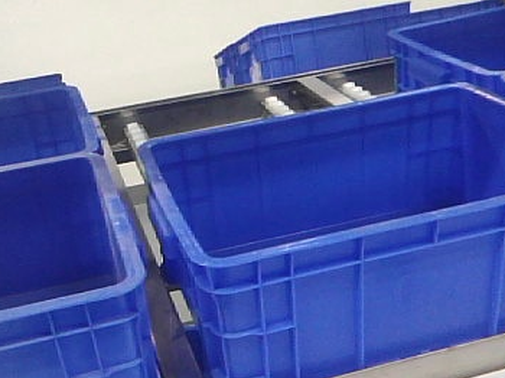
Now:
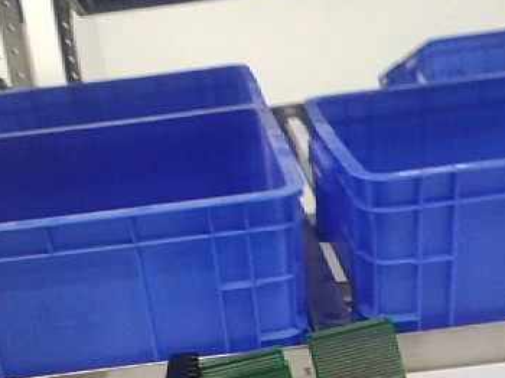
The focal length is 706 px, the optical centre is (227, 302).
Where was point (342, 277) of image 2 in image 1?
[194, 329]
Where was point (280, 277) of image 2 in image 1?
[130, 363]
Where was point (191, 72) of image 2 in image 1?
[16, 97]
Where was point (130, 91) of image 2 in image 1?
out of view
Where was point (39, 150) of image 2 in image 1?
out of view
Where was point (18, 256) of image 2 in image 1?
out of view
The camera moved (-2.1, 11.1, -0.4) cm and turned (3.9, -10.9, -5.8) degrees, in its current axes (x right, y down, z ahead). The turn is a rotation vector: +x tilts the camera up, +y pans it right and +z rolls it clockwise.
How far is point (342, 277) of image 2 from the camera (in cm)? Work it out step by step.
Match in image 1: (194, 329)
Lens distortion: small
Without the rotation = (194, 329) rotated by (-3.9, 10.9, 5.8) degrees = (324, 381)
Parallax in y = 381 - 277 = 104 px
Pixels from centre = 381 - 302 = 79 px
Depth = (focal length * move down - pixels from centre * move ahead) / parallax = (706 * 11.1 - 79 * (-0.4)) / 104 = (7836.6 - (-31.6)) / 104 = 7868.2 / 104 = 75.7 cm
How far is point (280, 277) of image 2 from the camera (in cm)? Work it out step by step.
Match in image 1: (130, 363)
Lens distortion: small
Without the rotation = (130, 363) rotated by (-3.9, 10.9, 5.8) degrees = (256, 408)
Parallax in y = 408 - 277 = 131 px
Pixels from centre = 408 - 302 = 106 px
Depth = (focal length * move down - pixels from centre * move ahead) / parallax = (706 * 11.1 - 106 * (-0.4)) / 131 = (7836.6 - (-42.4)) / 131 = 7879 / 131 = 60.1 cm
